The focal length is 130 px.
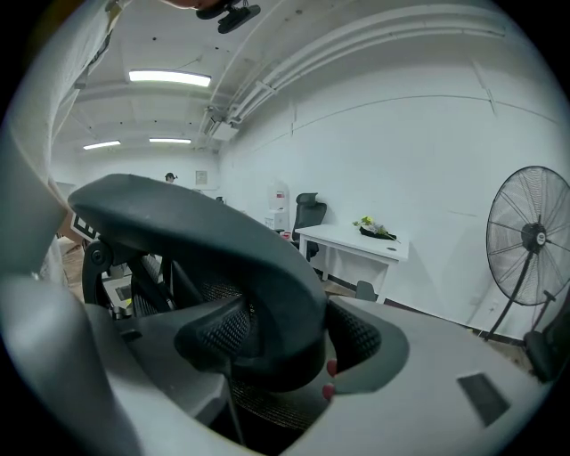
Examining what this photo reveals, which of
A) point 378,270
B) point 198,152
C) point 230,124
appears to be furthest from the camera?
point 198,152

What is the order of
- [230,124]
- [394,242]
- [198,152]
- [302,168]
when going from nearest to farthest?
[394,242] → [302,168] → [230,124] → [198,152]

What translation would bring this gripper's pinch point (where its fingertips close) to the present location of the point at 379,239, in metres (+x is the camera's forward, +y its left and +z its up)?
(1.003, -0.904, -0.049)

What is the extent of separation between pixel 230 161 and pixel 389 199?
5.03 metres

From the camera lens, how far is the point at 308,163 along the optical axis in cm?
194.4

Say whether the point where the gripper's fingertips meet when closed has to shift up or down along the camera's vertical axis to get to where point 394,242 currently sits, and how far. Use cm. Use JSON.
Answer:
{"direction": "down", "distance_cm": 7.4}

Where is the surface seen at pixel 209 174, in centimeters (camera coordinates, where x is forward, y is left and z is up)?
(558.5, 341.8, 250.9)

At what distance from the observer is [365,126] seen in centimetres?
122.5

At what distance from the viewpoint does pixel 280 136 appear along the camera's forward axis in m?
2.35

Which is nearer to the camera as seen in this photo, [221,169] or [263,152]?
[263,152]

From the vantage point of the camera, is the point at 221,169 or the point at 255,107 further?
the point at 221,169

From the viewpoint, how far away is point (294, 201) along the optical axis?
2.28 m

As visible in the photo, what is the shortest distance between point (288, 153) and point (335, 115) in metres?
1.02

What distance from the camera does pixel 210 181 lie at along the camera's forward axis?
5.67m

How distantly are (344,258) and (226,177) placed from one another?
16.401 feet

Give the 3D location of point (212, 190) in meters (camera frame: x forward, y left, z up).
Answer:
(5.814, 3.338, 1.789)

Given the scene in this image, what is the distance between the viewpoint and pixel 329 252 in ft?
6.06

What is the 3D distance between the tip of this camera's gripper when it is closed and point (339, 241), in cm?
103.7

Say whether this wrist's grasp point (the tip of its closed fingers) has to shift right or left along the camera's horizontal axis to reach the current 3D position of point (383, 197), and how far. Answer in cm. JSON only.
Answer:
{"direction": "right", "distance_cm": 107.0}

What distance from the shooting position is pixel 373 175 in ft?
4.19

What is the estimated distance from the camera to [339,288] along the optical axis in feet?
5.72

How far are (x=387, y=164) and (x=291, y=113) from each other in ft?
6.45

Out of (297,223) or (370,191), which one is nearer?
(370,191)

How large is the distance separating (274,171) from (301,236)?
1.79m

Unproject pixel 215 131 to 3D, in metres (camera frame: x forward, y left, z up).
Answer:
(3.300, 2.054, 2.908)

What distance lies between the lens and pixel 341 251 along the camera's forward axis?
1742mm

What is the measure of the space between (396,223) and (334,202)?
79.3 cm
